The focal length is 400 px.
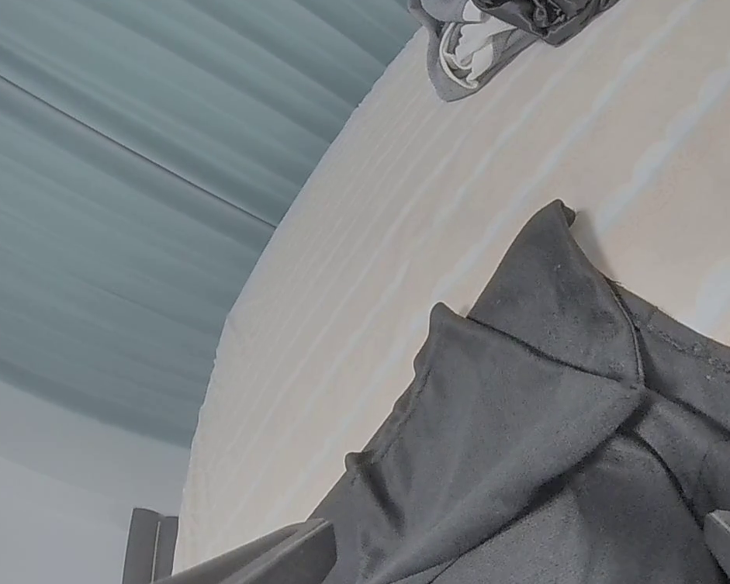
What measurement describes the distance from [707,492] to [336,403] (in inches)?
12.46

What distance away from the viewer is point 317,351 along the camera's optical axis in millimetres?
471

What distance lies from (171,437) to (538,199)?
2.765 metres

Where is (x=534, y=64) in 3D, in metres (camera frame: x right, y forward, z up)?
(0.143, 0.326, 0.217)

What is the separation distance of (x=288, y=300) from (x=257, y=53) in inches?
45.21

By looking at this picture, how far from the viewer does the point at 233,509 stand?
551mm

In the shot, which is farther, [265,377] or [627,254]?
[265,377]

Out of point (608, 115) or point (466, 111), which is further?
point (466, 111)

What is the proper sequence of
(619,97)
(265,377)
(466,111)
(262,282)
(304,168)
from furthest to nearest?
1. (304,168)
2. (262,282)
3. (265,377)
4. (466,111)
5. (619,97)

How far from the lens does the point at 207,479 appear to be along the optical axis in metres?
0.804

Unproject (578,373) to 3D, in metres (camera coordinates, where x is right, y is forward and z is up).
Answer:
(0.084, 0.142, -0.033)

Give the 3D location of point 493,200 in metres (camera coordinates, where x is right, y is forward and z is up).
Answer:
(0.089, 0.276, 0.067)

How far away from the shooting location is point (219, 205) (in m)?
1.726

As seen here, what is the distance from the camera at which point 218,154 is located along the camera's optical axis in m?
1.615

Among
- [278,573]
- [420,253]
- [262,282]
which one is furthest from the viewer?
[262,282]

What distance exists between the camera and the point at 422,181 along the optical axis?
418 mm

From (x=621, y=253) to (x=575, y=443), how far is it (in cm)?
9.2

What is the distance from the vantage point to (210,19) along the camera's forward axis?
1339mm

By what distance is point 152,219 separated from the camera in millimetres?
1728

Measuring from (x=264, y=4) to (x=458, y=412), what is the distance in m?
1.616

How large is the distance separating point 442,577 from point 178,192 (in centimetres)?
180.6

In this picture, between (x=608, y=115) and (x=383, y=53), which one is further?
(x=383, y=53)

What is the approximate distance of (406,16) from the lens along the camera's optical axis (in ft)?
4.445
